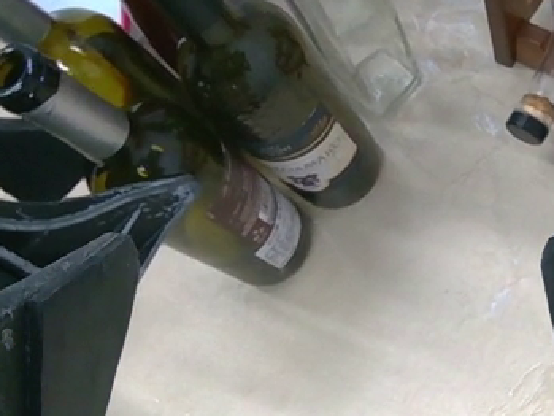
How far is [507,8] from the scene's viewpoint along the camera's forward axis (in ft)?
1.481

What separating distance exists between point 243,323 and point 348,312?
8.5 centimetres

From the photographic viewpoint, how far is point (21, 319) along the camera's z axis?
0.103m

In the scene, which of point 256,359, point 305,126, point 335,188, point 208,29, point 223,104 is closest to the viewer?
point 208,29

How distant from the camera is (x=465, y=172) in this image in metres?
0.512

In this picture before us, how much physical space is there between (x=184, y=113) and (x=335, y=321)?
206 millimetres

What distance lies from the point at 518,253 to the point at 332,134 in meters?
0.164

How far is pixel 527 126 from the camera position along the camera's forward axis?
44.4 centimetres

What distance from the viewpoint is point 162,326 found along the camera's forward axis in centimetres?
57.2

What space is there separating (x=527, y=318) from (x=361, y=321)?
12.0cm

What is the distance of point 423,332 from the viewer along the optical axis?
491 millimetres

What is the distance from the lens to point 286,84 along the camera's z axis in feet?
1.240

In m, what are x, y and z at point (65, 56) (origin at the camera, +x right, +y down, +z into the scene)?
(-0.120, -0.088, 0.406)

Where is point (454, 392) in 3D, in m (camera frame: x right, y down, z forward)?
(0.123, 0.127, 0.471)

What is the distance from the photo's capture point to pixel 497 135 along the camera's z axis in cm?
51.0

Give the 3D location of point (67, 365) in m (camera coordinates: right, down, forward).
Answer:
(-0.034, 0.026, 0.117)

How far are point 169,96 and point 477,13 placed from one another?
263 mm

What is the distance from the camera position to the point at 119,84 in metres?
0.428

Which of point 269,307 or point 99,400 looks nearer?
point 99,400

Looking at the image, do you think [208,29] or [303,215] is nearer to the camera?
[208,29]

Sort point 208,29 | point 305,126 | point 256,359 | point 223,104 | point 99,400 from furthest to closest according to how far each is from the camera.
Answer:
point 256,359
point 305,126
point 223,104
point 208,29
point 99,400

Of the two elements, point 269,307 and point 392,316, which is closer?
point 392,316

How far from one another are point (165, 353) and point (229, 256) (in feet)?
0.479
